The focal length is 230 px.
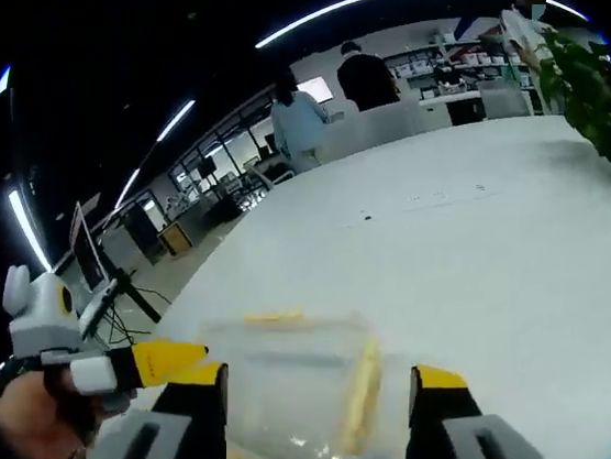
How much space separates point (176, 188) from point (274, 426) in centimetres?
654.0

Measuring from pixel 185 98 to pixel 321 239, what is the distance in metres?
4.421

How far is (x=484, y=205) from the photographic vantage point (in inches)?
10.47

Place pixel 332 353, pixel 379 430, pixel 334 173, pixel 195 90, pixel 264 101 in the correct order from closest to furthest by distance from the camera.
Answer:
pixel 379 430, pixel 332 353, pixel 334 173, pixel 195 90, pixel 264 101

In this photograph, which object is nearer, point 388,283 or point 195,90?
point 388,283

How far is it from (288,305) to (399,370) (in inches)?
6.96

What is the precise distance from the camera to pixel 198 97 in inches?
140.73

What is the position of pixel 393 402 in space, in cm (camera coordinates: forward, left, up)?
(12.9, -6.6, -12.8)

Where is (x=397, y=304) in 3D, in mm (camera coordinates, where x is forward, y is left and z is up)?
(213, -93, -74)

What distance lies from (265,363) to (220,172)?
5644 millimetres

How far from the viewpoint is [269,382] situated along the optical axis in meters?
0.199

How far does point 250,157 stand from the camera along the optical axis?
512.1 centimetres

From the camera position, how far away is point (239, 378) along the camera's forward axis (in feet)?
0.722

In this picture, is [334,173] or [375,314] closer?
[375,314]

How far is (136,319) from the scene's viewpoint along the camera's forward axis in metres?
2.444

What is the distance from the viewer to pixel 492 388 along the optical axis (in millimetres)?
94

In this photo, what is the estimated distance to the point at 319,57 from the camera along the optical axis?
3579 millimetres

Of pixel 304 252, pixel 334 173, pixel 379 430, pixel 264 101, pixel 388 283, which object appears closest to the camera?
pixel 379 430

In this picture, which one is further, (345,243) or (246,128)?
(246,128)

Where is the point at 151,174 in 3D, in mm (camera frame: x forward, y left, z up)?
(5036, 4053, 1570)

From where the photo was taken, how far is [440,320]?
0.170m

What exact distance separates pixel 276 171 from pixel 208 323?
13.024 feet

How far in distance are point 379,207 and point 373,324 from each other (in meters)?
0.255
